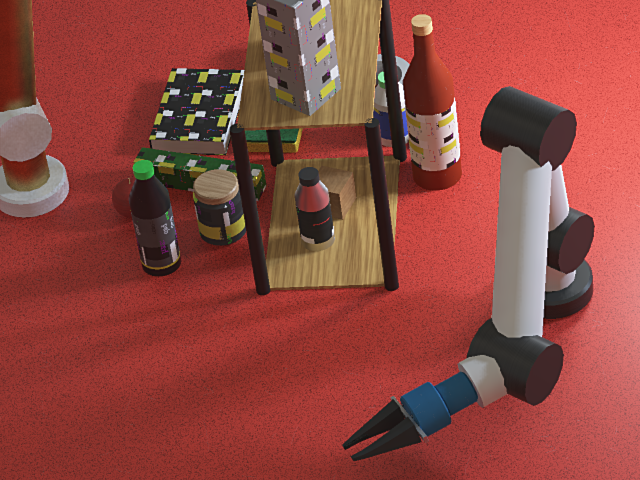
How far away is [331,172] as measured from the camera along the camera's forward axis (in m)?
4.367

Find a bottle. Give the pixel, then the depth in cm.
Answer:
(314, 211), 426.3 cm

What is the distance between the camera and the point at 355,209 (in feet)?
14.362

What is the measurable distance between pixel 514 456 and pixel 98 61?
1.150 metres

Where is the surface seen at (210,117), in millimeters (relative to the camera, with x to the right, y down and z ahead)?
(-173, -194, 4540)

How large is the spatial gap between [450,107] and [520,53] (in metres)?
0.355

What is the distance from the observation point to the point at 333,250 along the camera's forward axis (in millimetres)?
4314

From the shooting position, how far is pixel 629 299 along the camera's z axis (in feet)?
13.700

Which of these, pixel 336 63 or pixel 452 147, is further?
pixel 452 147

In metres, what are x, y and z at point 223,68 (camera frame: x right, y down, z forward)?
(-0.157, -0.279, 4.675)

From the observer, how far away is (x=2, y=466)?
4060mm

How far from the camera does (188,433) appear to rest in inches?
160.22

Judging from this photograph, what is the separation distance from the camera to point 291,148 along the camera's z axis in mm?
4492

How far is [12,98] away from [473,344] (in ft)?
2.841

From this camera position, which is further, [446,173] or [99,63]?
[99,63]

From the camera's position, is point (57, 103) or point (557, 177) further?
point (57, 103)

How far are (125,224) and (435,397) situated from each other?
0.744m

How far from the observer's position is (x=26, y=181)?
4.431 meters
